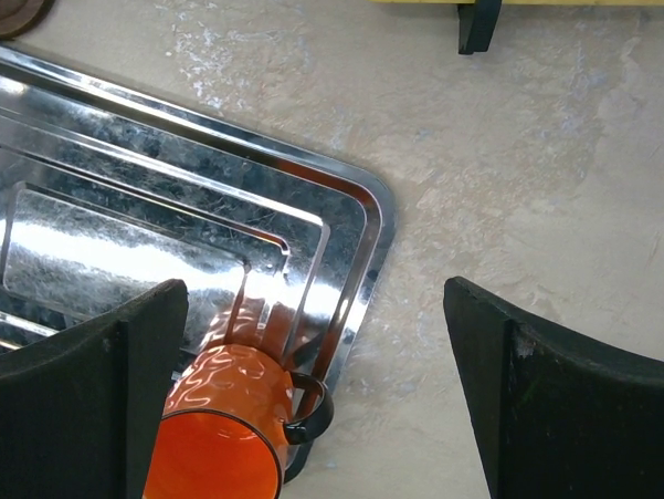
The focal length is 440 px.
Operator: Give the depth of the orange-red mug relative to the camera. In centimetres, please.
Robot: 32.3 cm
Operator: Lateral shift needed to align the end effector with the brown coaster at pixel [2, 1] (centimetres)?
Robot: left 19.8 cm
Operator: With 30 cm more along my pointing direction, would I still be short of the brown coaster?
Robot: no
Operator: How far is the orange-red mug displaced sideways from the gripper fingers (centimetres)?
Robot: left 6.6 cm
